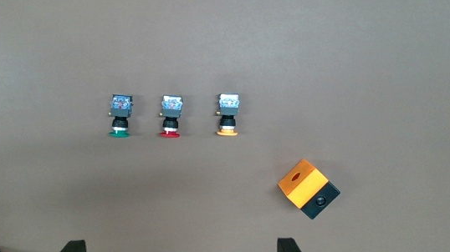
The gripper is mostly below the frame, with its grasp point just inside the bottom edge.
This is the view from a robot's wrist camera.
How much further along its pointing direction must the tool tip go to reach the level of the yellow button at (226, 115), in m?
0.443 metres
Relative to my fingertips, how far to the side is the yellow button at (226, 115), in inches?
right 2.2 inches
